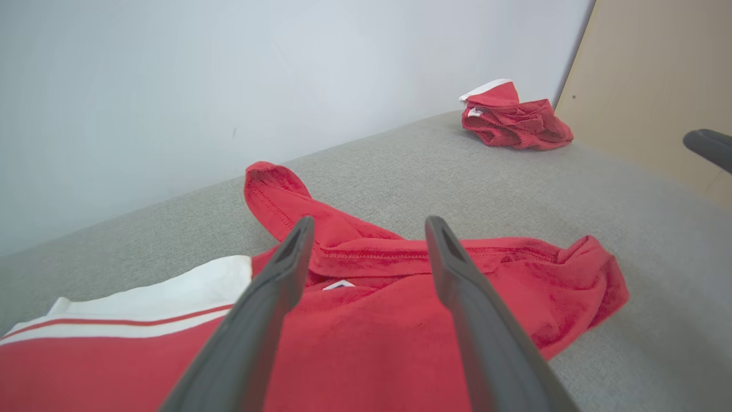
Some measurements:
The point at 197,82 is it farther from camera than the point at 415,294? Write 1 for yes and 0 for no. 1
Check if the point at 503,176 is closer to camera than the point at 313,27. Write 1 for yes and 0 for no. 1
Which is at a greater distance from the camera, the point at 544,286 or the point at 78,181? The point at 78,181
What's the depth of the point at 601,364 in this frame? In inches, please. Approximately 6.8 inches
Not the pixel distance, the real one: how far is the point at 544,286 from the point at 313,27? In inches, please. Approximately 18.4 inches
